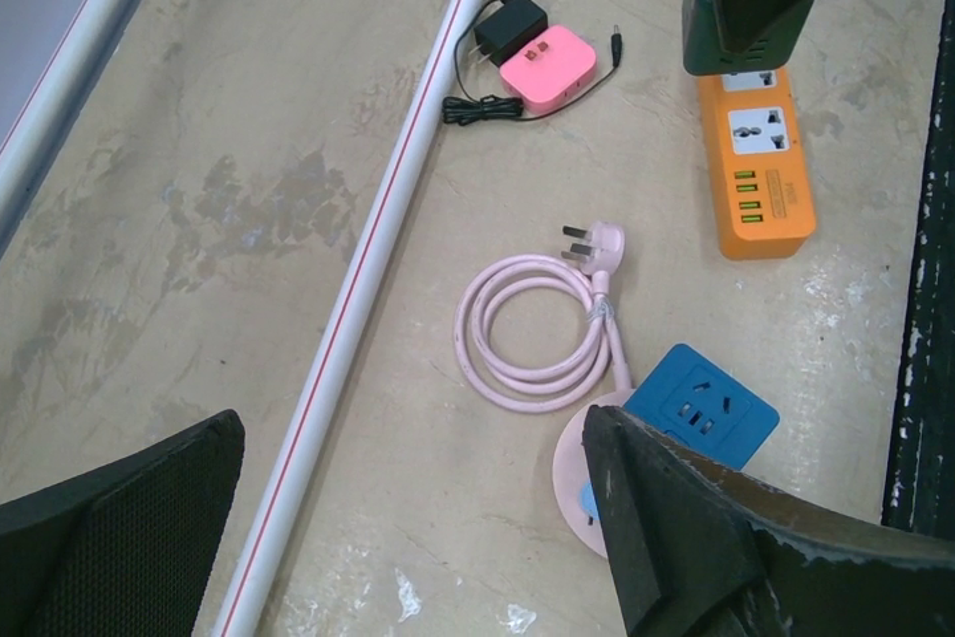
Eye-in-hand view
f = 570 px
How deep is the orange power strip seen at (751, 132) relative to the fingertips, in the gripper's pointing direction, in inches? 10.3 in
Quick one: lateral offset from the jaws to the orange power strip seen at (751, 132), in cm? Right by 20.6 cm
